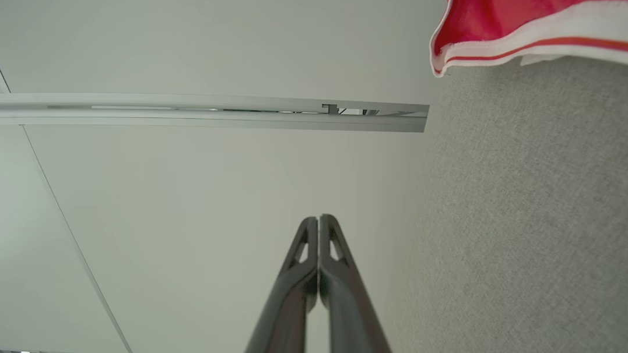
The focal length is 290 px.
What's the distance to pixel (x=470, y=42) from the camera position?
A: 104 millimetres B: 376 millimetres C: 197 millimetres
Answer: C
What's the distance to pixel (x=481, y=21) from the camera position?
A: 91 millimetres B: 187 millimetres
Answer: B
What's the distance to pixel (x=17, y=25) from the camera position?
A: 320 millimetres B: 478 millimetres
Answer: B
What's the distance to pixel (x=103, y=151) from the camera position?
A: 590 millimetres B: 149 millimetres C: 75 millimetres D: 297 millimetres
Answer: A
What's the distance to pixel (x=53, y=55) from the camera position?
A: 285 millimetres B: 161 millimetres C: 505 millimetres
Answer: C
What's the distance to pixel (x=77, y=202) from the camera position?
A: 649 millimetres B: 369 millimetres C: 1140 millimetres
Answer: A
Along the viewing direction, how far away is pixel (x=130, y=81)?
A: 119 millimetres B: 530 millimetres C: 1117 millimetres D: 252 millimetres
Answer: B
